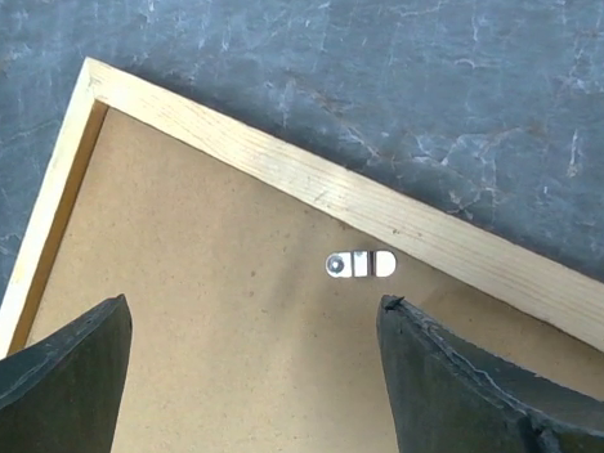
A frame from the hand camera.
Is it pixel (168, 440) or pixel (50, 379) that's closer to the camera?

pixel (50, 379)

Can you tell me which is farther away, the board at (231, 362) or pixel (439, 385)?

the board at (231, 362)

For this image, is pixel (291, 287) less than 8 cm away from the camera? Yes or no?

no

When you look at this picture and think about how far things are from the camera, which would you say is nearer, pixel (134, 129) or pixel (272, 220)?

pixel (272, 220)

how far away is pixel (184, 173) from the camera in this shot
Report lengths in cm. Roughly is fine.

21 cm

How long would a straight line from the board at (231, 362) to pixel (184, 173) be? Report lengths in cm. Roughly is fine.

7 cm

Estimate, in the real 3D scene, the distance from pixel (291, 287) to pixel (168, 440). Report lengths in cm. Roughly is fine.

8 cm

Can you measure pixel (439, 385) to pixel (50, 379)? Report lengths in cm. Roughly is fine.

7 cm

